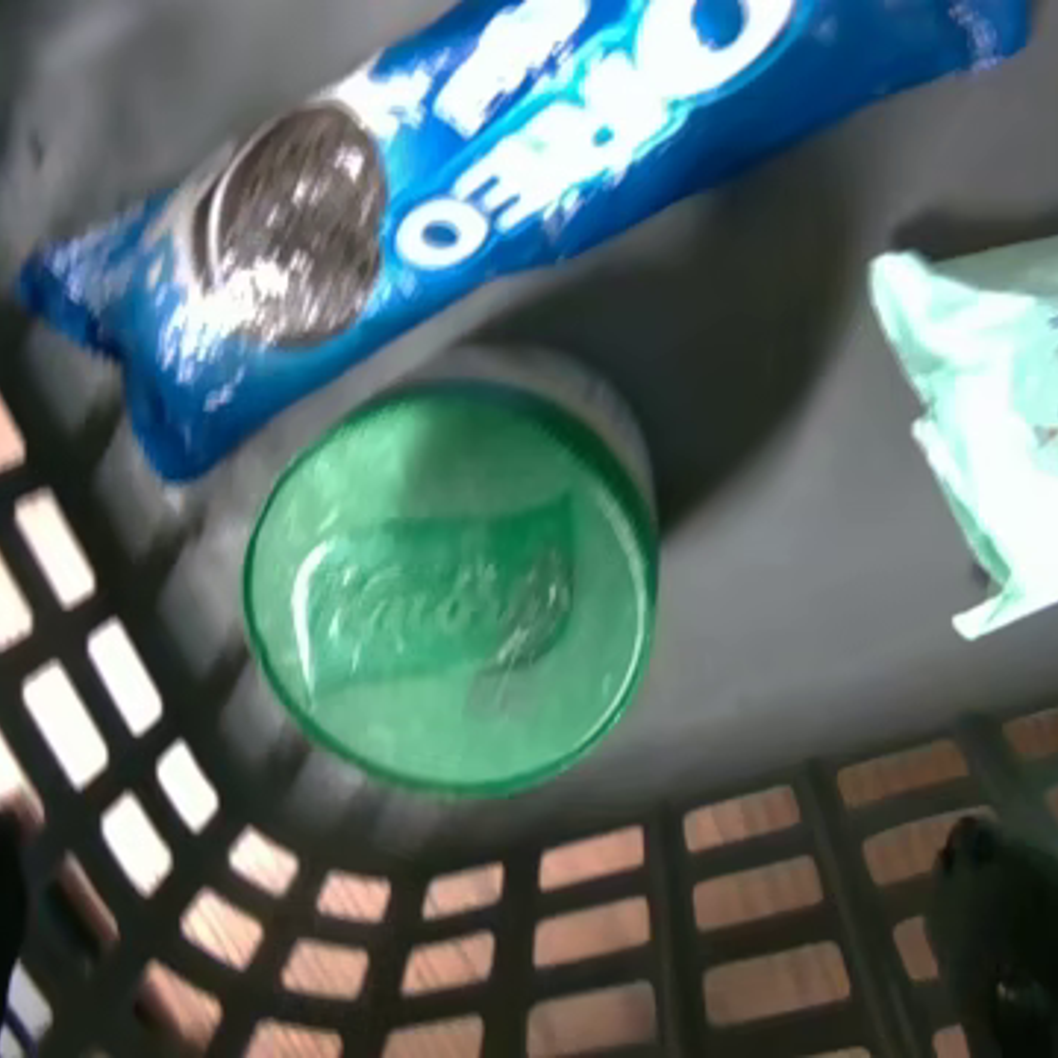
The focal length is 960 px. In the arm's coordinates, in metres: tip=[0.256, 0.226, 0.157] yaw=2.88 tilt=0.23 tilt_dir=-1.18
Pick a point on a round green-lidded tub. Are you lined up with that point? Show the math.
Round green-lidded tub: pixel (451, 553)
Spot straight below the gripper: (511, 650)
Error right in the picture ~ -0.010 m
Error up in the picture ~ 0.015 m
Picture right, in the arm's axes = (cos(yaw), sin(yaw)) = (cos(2.88), sin(2.88)) = (-0.966, 0.259)
Picture up, in the arm's axes = (-sin(yaw), cos(yaw)) = (-0.259, -0.966)
Move = error right * picture right + error up * picture up = -0.010 * (-0.966, 0.259) + 0.015 * (-0.259, -0.966) = (0.006, -0.017) m
Goal = tip + move = (0.256, 0.226) + (0.006, -0.017) = (0.262, 0.209) m
Length of the move = sqrt(0.006**2 + (-0.017)**2) = 0.018 m
Lined up (within 0.02 m)? 0.018 < 0.02, so yes
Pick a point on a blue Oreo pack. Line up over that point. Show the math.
Blue Oreo pack: pixel (551, 116)
Spot straight below the gripper: (511, 650)
Error right in the picture ~ -0.001 m
Error up in the picture ~ 0.085 m
Picture right, in the arm's axes = (cos(yaw), sin(yaw)) = (cos(2.88), sin(2.88)) = (-0.966, 0.259)
Picture up, in the arm's axes = (-sin(yaw), cos(yaw)) = (-0.259, -0.966)
Move = error right * picture right + error up * picture up = -0.001 * (-0.966, 0.259) + 0.085 * (-0.259, -0.966) = (-0.021, -0.082) m
Goal = tip + move = (0.256, 0.226) + (-0.021, -0.082) = (0.235, 0.144) m
Length of the move = sqrt((-0.021)**2 + (-0.082)**2) = 0.085 m
Lined up to begin with (within 0.02 m)? 0.085 >= 0.02, so no
